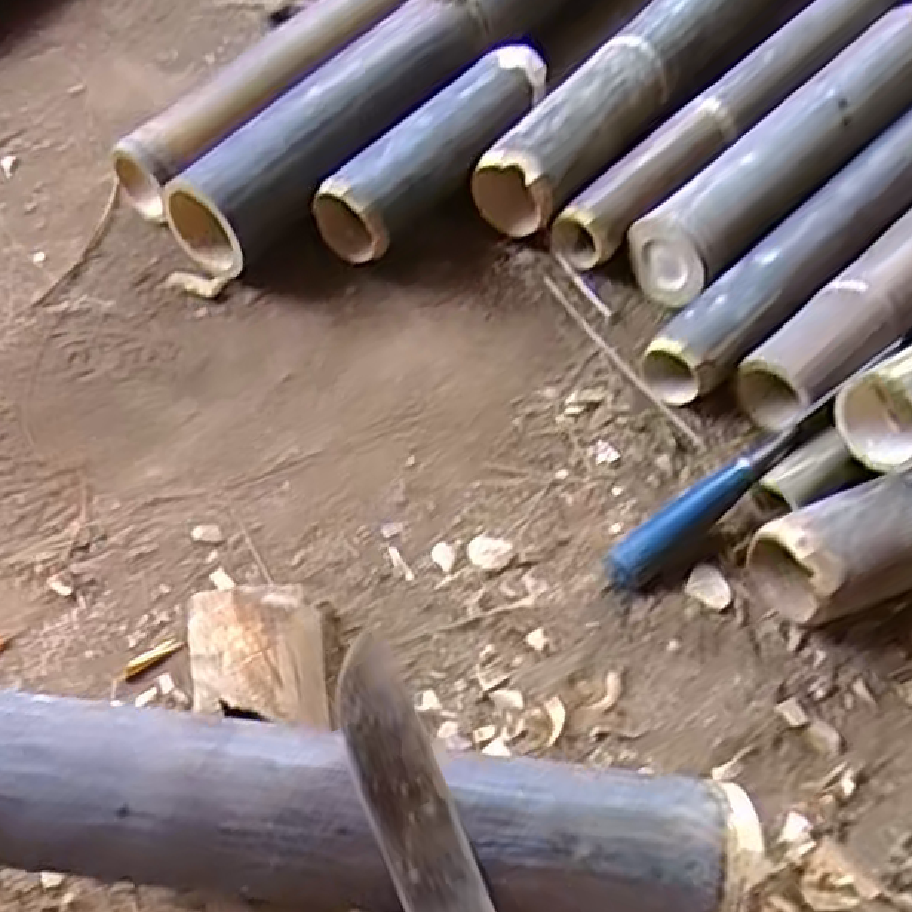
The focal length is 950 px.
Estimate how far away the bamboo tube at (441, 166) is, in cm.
68.2
